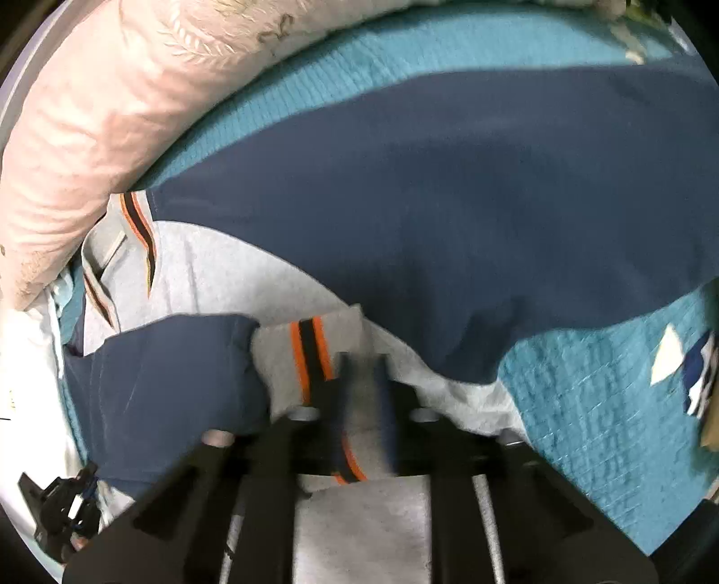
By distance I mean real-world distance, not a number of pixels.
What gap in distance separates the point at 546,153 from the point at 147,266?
34.0 centimetres

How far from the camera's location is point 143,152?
19.2 centimetres

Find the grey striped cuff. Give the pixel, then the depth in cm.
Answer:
(310, 355), 13.2 cm

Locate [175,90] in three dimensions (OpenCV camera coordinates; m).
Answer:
(-0.163, -0.179, 0.154)

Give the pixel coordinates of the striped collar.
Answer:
[135, 234]

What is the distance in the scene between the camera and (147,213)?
0.684ft

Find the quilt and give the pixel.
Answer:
(607, 404)

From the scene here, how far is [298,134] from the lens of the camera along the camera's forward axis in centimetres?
18.4

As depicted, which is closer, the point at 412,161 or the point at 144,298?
the point at 412,161

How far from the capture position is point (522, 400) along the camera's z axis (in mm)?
127

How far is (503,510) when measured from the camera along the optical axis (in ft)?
0.16

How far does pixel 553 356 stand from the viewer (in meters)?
0.12

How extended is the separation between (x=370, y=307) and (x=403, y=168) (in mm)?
85

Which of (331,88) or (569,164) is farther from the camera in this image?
(331,88)

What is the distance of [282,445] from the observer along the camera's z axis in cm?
6.8

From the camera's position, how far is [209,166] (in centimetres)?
20.4

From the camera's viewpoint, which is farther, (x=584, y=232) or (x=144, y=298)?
(x=144, y=298)

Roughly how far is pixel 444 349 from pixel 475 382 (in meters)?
0.02

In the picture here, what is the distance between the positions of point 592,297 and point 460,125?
133mm

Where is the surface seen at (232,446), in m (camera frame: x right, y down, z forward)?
(-0.039, 0.048, 0.070)
